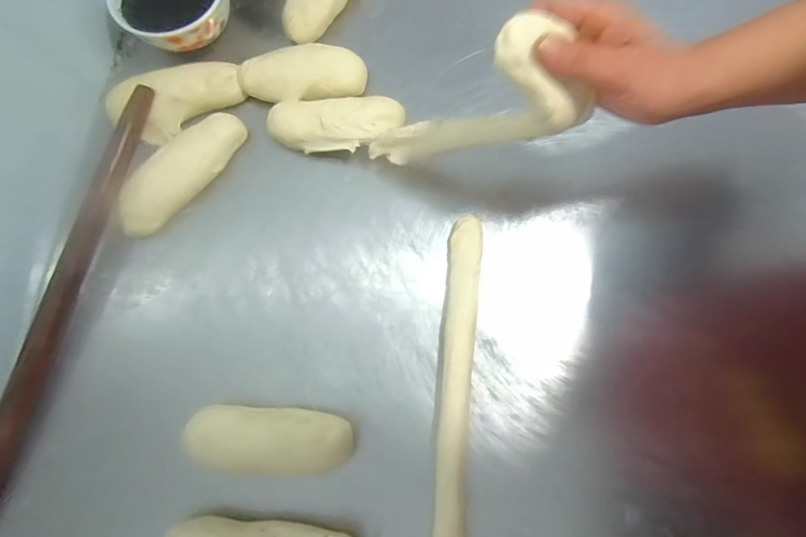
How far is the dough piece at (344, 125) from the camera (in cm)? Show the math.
Edge pixels: (266, 126), (405, 119)
Physical size ≈ 13.9 cm
Size in pixels = √((405 - 266)² + (126 - 119)²) = 139 px
Focal length ≈ 480 px
Depth = focal length × physical size / size in pixels = 480 × 13.9 / 139 = 48.0 cm
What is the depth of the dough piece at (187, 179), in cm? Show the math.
Edge pixels: (121, 230), (240, 119)
Physical size ≈ 15.4 cm
Size in pixels = √((240 - 121)² + (230 - 119)²) = 163 px
Depth = focal length × physical size / size in pixels = 480 × 15.4 / 163 = 45.3 cm
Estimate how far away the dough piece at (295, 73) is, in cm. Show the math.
Edge pixels: (238, 78), (366, 67)
Physical size ≈ 13.3 cm
Size in pixels = √((366 - 238)² + (78 - 67)²) = 128 px
Depth = focal length × physical size / size in pixels = 480 × 13.3 / 128 = 49.9 cm
